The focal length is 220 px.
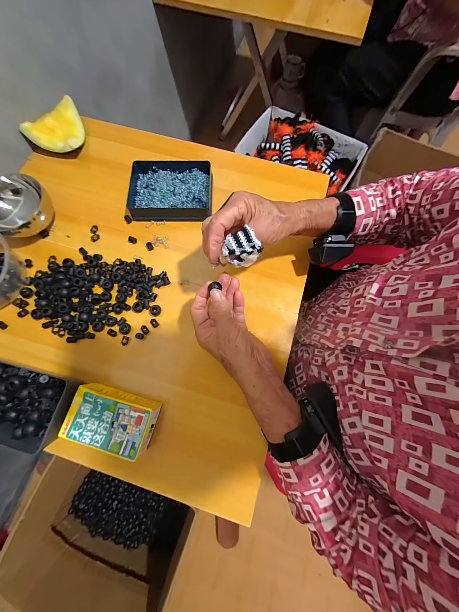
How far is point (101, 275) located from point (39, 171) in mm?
284

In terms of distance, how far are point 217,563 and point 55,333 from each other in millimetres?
909

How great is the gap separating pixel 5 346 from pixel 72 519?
66.6 centimetres

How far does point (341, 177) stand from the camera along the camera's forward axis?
72.6 cm

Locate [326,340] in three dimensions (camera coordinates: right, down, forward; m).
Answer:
(0.134, 0.047, 0.299)

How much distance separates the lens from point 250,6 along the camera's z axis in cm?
61.4

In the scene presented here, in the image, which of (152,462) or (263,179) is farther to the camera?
(263,179)

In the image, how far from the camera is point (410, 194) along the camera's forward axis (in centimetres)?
29.5

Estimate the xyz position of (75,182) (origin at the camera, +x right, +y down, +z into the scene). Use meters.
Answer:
(-0.306, -0.245, 0.429)

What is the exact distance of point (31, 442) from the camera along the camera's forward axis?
0.885 ft

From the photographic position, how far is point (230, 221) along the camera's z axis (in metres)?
0.253

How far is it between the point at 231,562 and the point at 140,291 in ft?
3.002

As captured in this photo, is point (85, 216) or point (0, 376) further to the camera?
point (85, 216)

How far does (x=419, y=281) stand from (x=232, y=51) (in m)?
1.625

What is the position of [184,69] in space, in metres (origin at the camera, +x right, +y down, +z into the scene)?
(-0.239, -1.256, 1.143)

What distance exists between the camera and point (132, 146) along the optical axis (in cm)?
45.0

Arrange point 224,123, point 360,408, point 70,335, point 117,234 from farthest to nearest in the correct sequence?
1. point 224,123
2. point 117,234
3. point 70,335
4. point 360,408

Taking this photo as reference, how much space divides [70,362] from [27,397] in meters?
0.063

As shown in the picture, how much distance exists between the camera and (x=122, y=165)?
436 millimetres

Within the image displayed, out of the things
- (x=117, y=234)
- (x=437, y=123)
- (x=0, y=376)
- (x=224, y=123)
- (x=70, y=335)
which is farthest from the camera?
(x=224, y=123)

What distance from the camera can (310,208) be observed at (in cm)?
28.1

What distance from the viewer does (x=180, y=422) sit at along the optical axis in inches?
12.34
